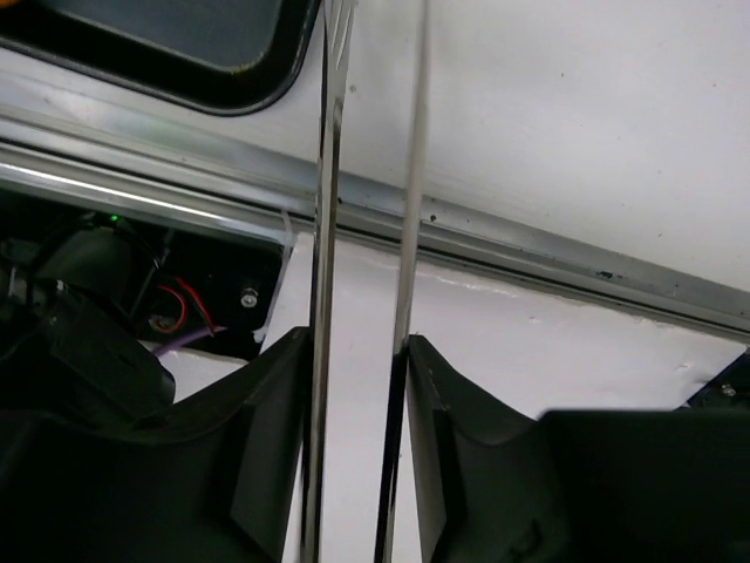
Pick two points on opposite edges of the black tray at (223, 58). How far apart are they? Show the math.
True size: about 11.2 cm
Opposite edges: (38, 58), (302, 58)
Size in pixels = 302 - 38 = 264 px
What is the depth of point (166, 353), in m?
0.338
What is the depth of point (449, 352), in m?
0.367
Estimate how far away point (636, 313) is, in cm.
36.6
